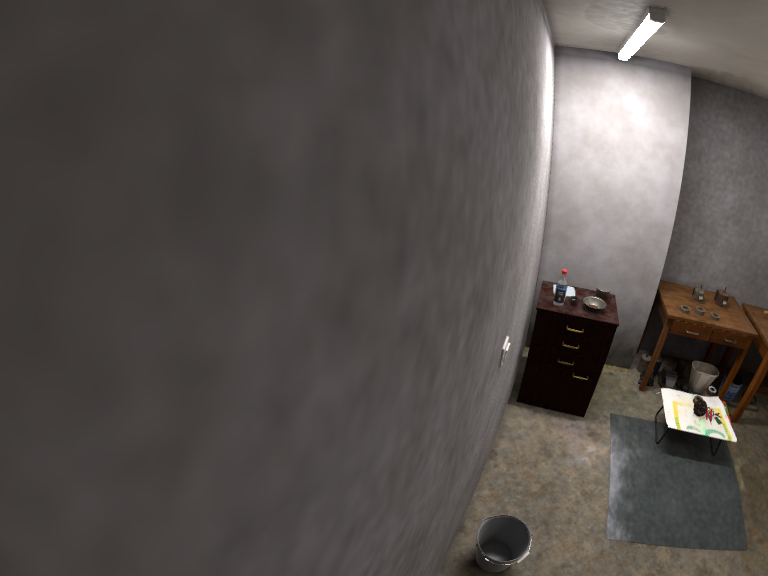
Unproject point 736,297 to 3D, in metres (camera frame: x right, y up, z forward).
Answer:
(3.291, -0.089, 2.373)

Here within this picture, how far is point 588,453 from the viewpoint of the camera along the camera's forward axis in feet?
7.05

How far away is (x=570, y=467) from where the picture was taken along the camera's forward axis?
81.64 inches

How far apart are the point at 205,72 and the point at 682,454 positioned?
10.477ft

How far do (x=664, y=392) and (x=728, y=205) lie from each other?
1.70 m

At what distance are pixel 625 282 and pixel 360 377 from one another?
3.03 m

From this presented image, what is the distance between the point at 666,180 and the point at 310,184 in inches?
115.94

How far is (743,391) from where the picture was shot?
227.2cm

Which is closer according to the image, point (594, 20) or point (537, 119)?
point (537, 119)

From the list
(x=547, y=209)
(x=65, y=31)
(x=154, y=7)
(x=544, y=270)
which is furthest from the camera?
(x=544, y=270)

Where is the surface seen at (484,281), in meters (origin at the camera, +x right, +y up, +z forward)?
(0.188, 0.012, 0.678)

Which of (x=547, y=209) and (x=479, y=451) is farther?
(x=547, y=209)

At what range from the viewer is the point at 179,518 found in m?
0.14

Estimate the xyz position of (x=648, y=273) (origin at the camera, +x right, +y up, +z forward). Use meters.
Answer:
(2.106, 0.115, 2.450)

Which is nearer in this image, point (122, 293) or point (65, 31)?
point (65, 31)

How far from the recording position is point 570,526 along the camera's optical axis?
1.69 meters

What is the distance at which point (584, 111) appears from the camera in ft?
7.26

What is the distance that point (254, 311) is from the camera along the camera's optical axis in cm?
16.8

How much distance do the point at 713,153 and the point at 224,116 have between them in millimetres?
3539

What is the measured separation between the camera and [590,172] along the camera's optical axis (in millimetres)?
2386

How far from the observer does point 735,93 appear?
1741 mm

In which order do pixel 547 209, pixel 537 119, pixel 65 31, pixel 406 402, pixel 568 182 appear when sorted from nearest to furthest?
1. pixel 65 31
2. pixel 406 402
3. pixel 537 119
4. pixel 568 182
5. pixel 547 209

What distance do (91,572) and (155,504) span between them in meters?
0.05
